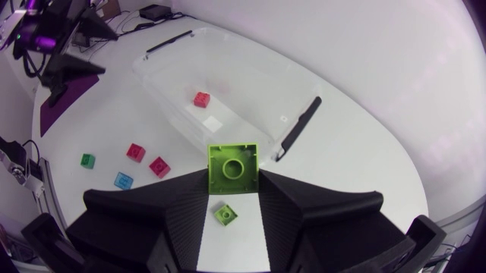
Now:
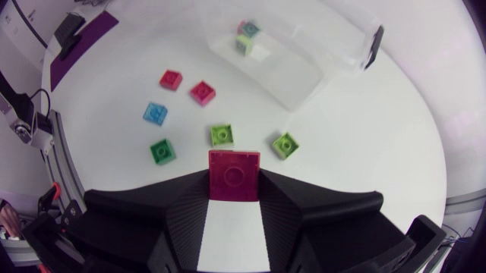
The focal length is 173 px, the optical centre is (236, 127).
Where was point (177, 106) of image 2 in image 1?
[140, 177]
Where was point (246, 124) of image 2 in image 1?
hidden
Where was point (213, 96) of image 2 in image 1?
[168, 171]
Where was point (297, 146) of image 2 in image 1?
[236, 215]
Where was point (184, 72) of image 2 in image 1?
[145, 147]
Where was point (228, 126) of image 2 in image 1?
hidden
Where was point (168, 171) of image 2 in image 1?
hidden
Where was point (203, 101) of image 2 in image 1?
[160, 175]
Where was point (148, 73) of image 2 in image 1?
[118, 143]
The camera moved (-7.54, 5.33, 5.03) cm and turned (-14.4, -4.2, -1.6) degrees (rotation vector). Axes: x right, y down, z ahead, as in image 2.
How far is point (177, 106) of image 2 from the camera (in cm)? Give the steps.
Match in image 1: (140, 177)
Lens distortion: too large to triangulate
Estimated depth: about 29.5 cm
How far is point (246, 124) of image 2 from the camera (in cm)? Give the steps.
Match in image 1: hidden, so can't triangulate
Estimated depth: about 28.5 cm
